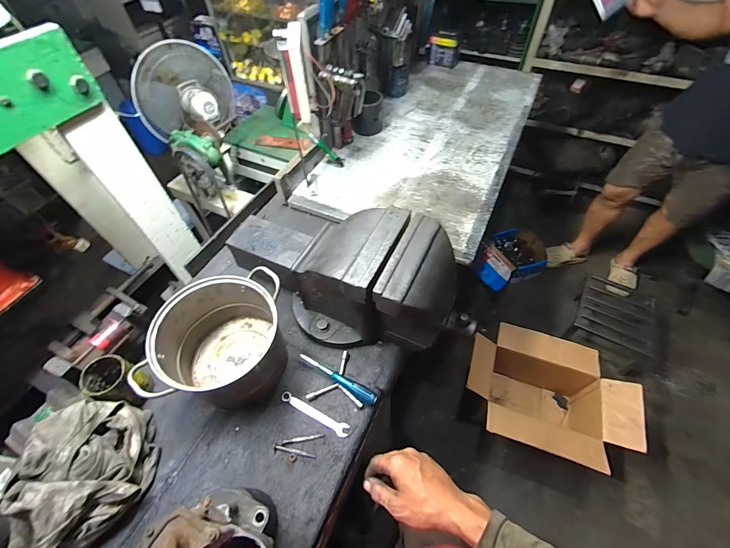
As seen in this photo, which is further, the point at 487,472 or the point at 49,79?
the point at 487,472

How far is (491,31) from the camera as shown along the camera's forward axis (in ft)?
6.990

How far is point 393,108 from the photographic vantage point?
1.318 meters

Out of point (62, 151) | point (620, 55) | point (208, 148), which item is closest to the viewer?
point (62, 151)

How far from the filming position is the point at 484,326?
1.778 metres

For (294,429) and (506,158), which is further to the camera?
(506,158)

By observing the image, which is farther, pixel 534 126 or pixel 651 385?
pixel 534 126

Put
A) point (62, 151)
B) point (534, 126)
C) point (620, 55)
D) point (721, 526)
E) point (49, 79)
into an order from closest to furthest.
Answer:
point (49, 79) → point (62, 151) → point (721, 526) → point (620, 55) → point (534, 126)

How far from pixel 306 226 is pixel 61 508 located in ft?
2.576

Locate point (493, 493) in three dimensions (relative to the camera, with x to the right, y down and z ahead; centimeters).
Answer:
(51.5, 88.1, 131.7)

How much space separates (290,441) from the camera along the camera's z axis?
64.3 centimetres

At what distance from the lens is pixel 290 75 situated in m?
0.729

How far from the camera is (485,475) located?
1332 millimetres

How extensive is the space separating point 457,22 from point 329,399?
2.579 metres

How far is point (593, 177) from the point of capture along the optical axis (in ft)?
6.687

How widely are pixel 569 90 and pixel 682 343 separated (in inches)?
63.38

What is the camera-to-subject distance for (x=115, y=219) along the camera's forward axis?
1005 mm

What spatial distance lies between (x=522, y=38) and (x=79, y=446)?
273.8 centimetres

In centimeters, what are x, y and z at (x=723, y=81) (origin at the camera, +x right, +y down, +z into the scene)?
(123.6, -66.3, 112.9)

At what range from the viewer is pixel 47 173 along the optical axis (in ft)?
2.794

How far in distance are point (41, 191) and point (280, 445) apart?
2.418 meters

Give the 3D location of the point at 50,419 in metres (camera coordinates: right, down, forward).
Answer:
(-0.524, 0.243, 0.545)

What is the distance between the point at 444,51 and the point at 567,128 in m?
1.107
